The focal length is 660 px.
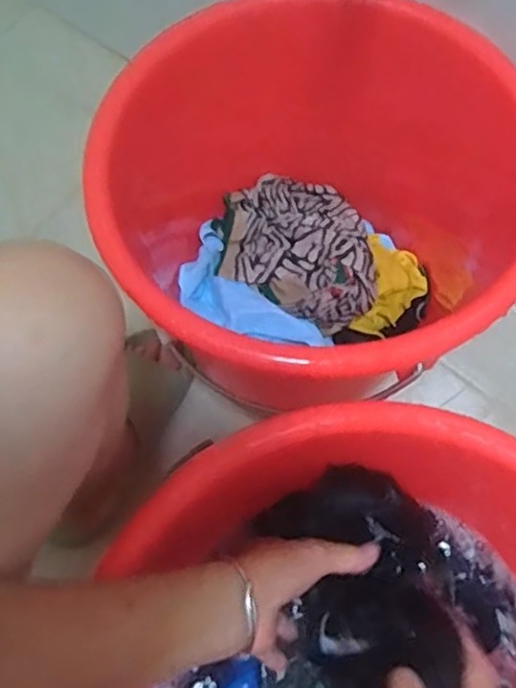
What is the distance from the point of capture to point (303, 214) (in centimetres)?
74.2

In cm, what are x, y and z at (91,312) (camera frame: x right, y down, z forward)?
(-8.3, -1.6, 32.8)

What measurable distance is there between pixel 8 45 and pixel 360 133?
60.6 cm

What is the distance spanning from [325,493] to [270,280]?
0.275 metres

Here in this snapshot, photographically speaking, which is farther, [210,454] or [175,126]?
[175,126]

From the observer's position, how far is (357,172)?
77.5cm

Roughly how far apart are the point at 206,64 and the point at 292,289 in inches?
10.02

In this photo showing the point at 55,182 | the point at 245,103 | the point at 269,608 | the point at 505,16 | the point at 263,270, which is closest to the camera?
the point at 269,608

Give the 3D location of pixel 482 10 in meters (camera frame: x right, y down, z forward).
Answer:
(0.178, -0.265, 0.508)

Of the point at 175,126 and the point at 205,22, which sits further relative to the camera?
the point at 175,126

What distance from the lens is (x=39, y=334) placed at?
1.033 ft

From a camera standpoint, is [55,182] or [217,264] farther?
[55,182]

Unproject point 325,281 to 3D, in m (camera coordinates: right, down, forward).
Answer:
(0.072, -0.068, 0.706)

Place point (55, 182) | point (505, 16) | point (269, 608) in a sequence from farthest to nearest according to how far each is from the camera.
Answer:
1. point (55, 182)
2. point (505, 16)
3. point (269, 608)

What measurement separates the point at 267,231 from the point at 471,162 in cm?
24.5

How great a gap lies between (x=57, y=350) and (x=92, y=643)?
14.6cm

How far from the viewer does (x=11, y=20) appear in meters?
0.992

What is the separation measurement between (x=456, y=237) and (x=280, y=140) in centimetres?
26.3

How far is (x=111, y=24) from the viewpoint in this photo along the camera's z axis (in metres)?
1.504

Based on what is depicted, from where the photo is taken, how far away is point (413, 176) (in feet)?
2.553

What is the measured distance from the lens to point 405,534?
54.4cm

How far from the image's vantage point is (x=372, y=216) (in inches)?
32.63

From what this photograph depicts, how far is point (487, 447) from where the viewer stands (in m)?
0.427
